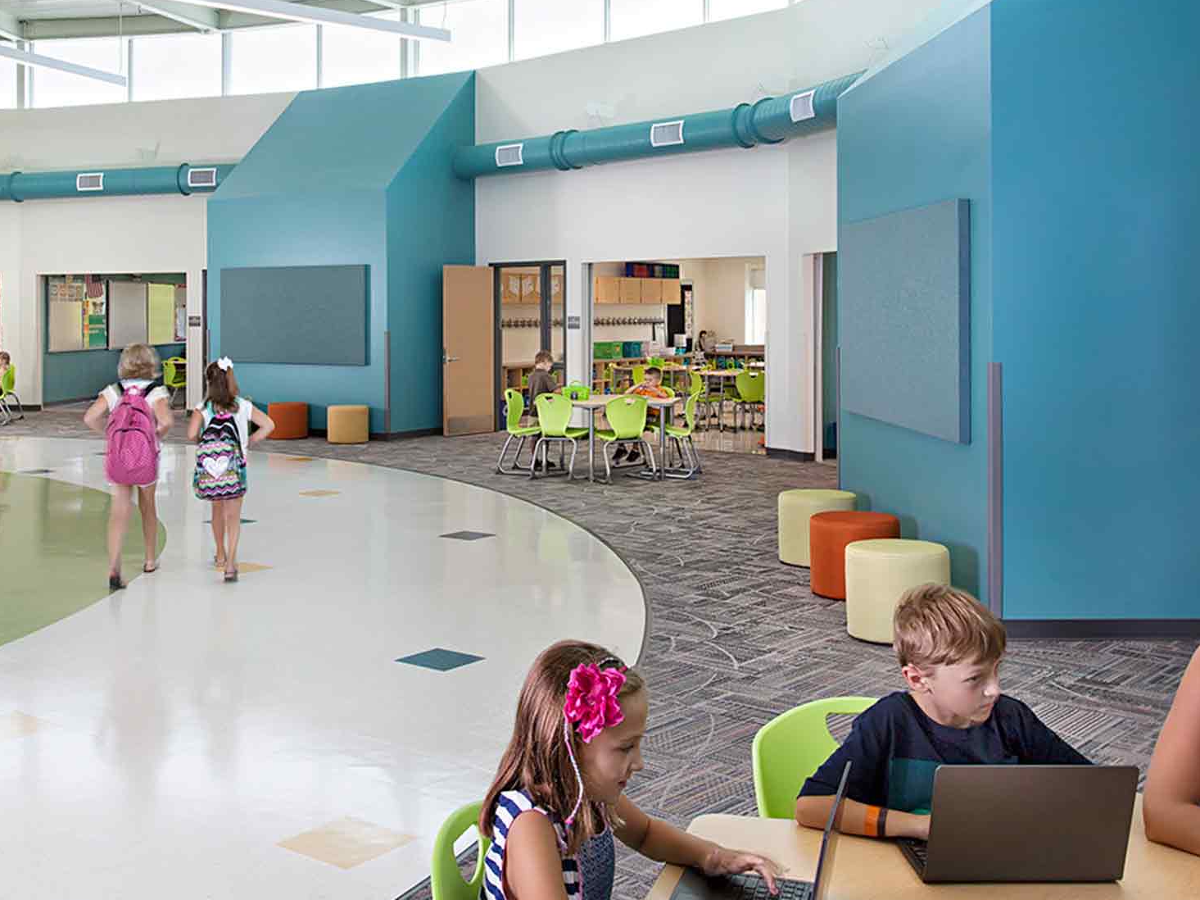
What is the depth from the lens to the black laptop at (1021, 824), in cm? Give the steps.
Edges: (903, 844), (1129, 844)
Actual span across the line of sight ~ 30.2 cm
Apparent span = 1129 - 903 = 226 px
Focal length ~ 1280 px
Depth = focal length * actual span / apparent span = 1280 * 30.2 / 226 = 171.0 cm
